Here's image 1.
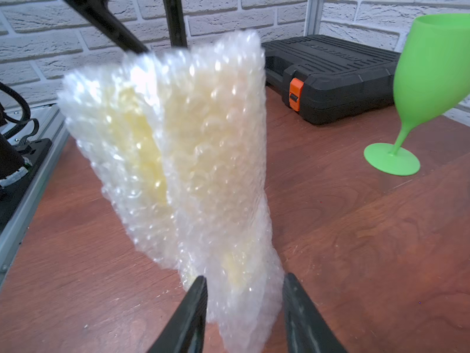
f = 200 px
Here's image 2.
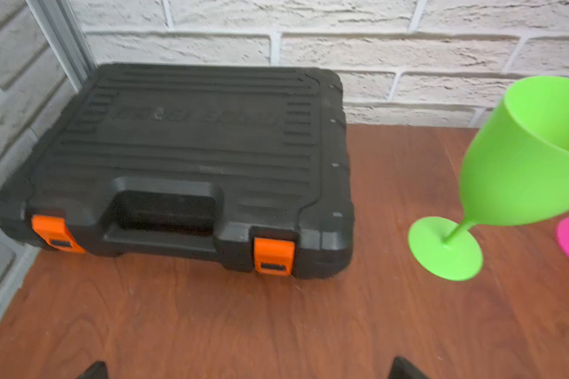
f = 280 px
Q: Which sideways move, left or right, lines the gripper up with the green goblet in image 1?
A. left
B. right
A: B
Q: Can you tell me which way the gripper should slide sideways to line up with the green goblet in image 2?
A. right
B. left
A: A
